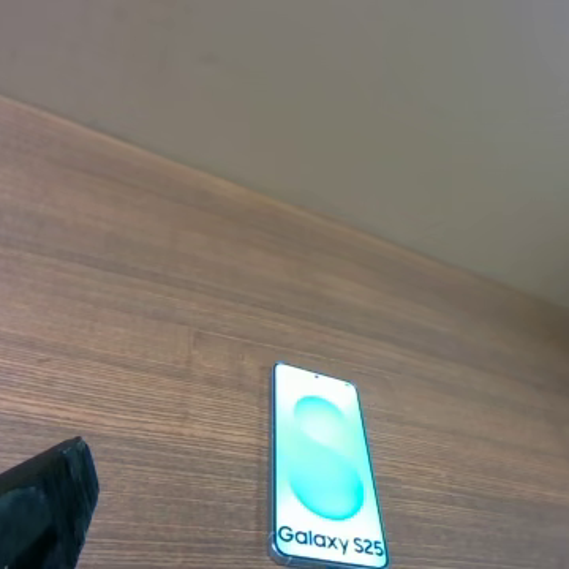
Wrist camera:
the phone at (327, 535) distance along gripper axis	0.12 m
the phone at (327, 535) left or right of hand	left
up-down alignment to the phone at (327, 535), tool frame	down: 0.18 m
